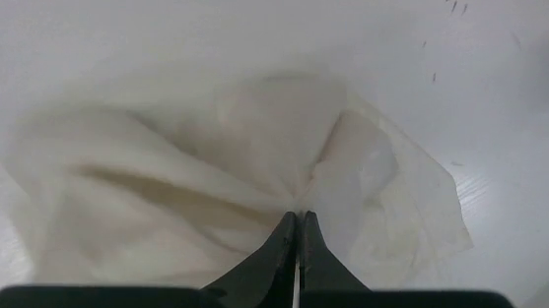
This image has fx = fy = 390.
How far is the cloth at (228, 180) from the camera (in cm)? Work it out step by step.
Actual size ≈ 40.6 cm
Opposite edges: (14, 180), (452, 180)
Size in the image = 452 - 14 = 438 px
Depth = focal length * actual size / size in the image = 390 * 40.6 / 438 = 36.2 cm
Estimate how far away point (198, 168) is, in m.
0.34
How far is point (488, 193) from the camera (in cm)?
43.7
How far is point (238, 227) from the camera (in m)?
0.35
